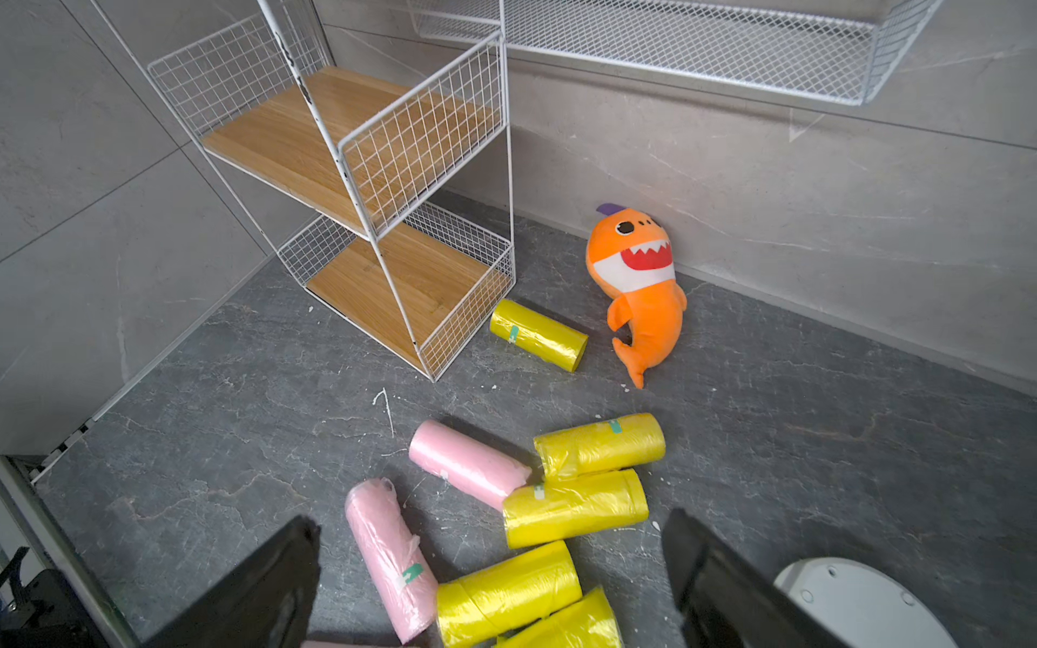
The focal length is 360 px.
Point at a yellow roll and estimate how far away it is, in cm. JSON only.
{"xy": [509, 595], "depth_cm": 33.2}
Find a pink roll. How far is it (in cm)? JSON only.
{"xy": [484, 473], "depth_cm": 39.0}
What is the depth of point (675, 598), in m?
0.09
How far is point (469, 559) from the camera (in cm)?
38.8
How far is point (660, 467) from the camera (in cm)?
42.0
